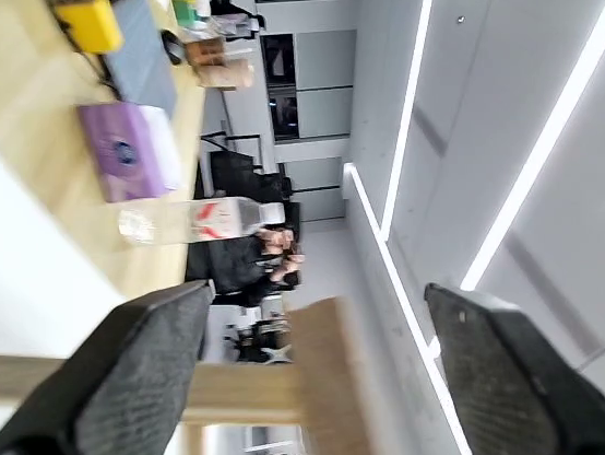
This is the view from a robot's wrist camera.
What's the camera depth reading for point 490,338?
~63 millimetres
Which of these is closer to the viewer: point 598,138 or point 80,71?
point 80,71
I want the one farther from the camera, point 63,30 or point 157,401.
point 63,30
